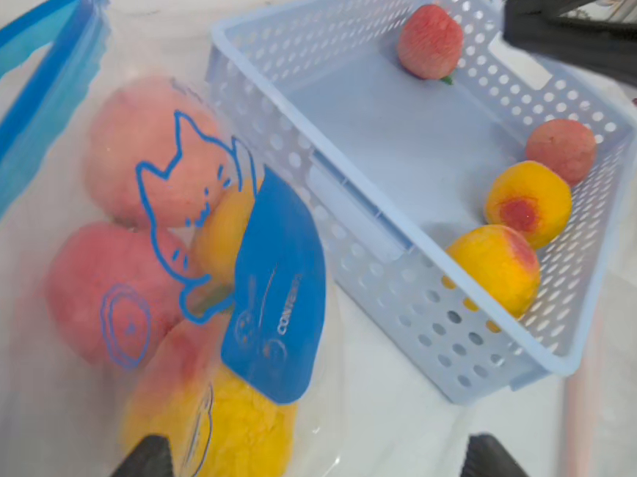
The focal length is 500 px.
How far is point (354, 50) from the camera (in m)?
0.46
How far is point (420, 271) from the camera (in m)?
0.25
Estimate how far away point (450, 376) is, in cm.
27.5
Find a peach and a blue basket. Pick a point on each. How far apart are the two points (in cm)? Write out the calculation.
Peach: pixel (528, 196), depth: about 36.8 cm
Blue basket: pixel (392, 150), depth: about 41.0 cm
Offset across the image: about 10.2 cm
Depth offset = 41.0 - 36.8 = 4.2 cm
Distance = sqrt(offset across the image^2 + depth offset^2) = sqrt(10.2^2 + 4.2^2) = 11.0 cm
